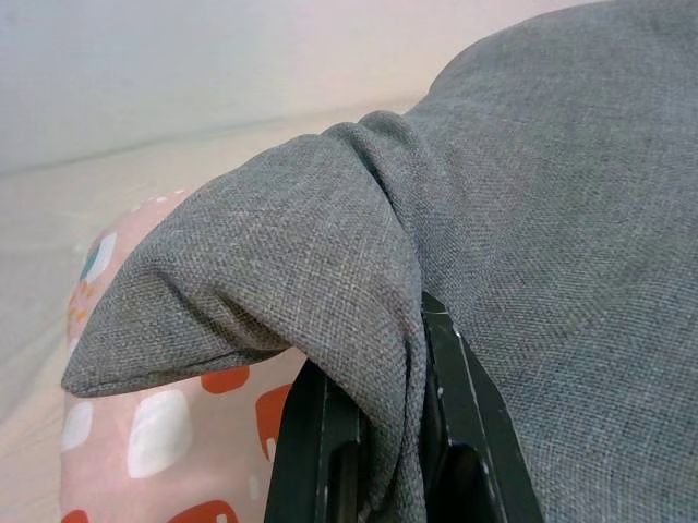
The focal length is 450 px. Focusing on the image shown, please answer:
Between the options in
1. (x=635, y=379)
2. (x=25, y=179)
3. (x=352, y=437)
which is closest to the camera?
(x=352, y=437)

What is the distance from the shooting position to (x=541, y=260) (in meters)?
0.11

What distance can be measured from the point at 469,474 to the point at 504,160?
89mm

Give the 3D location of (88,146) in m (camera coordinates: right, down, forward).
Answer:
(-0.499, -0.214, 0.830)

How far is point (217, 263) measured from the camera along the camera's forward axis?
0.07 metres

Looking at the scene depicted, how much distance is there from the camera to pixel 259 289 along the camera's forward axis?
7.0 centimetres

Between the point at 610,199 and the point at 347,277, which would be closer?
the point at 347,277

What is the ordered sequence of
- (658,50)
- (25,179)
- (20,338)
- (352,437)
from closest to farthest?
(352,437), (658,50), (20,338), (25,179)

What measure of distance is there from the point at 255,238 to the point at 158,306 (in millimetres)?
22

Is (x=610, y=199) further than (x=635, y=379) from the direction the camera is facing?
Yes

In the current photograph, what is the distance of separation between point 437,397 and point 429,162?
6.4cm

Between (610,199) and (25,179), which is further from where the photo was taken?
(25,179)

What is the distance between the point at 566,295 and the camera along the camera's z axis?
0.330 ft

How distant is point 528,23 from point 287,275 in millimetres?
169

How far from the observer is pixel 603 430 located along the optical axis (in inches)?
3.25

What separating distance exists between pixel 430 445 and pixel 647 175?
0.320 ft

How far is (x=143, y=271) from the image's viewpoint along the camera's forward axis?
0.259 ft

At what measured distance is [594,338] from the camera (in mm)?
93

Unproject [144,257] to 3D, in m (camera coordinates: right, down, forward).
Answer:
(-0.038, -0.001, 0.079)

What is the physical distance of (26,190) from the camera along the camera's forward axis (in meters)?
0.83

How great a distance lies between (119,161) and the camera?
84.9cm

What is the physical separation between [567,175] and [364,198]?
0.215ft

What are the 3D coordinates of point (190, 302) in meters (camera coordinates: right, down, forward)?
(-0.028, 0.007, 0.076)
